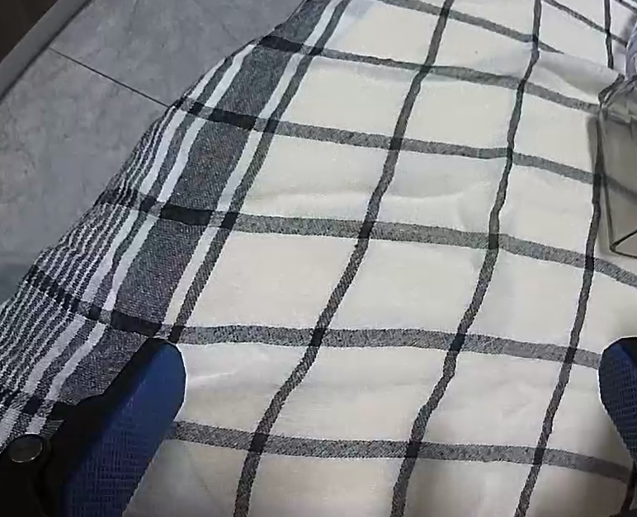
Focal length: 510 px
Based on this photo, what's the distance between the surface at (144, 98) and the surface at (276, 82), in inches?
Just about 24.6 inches.
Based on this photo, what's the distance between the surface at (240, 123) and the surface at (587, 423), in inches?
Just about 8.6 inches.
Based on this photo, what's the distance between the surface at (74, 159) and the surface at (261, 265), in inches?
Just about 25.7 inches.
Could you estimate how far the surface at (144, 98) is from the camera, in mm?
Roughly 778 millimetres from the viewpoint.
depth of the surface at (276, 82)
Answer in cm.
The camera is 24.2 centimetres from the surface at (276, 82).
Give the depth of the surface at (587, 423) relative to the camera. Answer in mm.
Estimated at 209 millimetres.
